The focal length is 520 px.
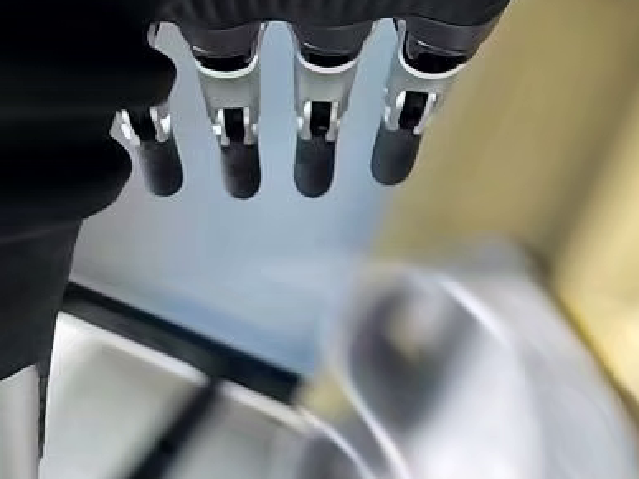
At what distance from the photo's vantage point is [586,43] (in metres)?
0.214

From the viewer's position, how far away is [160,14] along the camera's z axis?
0.064 m

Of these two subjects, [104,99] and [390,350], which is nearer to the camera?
[104,99]

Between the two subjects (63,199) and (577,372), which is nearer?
(63,199)

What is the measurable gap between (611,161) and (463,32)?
128 millimetres

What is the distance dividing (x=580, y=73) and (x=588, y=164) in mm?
35

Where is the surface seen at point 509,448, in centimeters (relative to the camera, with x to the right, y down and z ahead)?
(5.6, 6.2, 15.3)

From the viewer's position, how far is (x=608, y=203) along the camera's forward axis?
17.8cm

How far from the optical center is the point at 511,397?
0.509 feet

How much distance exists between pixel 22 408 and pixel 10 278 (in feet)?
0.080

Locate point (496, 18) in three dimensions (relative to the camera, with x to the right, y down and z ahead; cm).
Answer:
(3.1, -3.8, 9.7)

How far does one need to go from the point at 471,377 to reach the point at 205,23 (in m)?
0.131

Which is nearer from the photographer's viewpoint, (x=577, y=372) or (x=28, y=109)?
(x=28, y=109)

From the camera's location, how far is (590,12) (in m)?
0.212

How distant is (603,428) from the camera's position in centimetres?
14.6

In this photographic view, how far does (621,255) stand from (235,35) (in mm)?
136

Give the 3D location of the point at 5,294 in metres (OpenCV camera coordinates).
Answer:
(-0.038, 0.007, 0.061)

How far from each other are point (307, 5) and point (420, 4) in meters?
0.017

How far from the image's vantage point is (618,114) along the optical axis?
0.695 feet

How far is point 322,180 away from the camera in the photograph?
0.564 ft

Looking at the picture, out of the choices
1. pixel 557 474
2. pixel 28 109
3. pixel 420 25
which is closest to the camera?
pixel 28 109

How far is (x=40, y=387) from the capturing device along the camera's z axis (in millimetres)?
75

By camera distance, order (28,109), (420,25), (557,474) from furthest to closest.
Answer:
(557,474), (420,25), (28,109)
